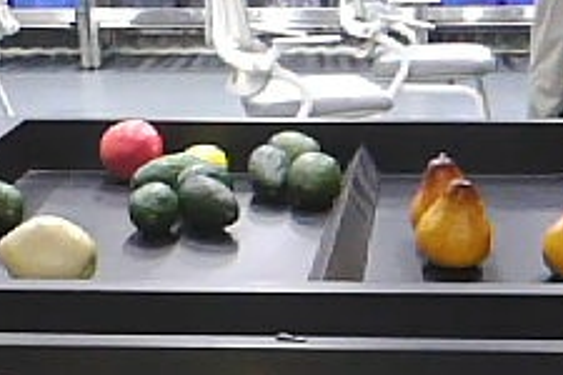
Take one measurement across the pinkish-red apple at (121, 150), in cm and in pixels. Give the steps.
Actual span ~ 8.3 cm
Edge pixels: (102, 165), (154, 126)
Span in pixels = sqrt((154 - 102)**2 + (165 - 126)**2) = 65 px
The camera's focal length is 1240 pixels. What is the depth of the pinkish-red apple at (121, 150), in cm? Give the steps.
Depth = focal length * actual span / span in pixels = 1240 * 8.3 / 65 = 158.3 cm
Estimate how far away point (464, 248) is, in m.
1.204
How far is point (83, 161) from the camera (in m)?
1.646
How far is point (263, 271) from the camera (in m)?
1.237
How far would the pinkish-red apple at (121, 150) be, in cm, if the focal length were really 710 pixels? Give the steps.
Depth = focal length * actual span / span in pixels = 710 * 8.3 / 65 = 90.7 cm
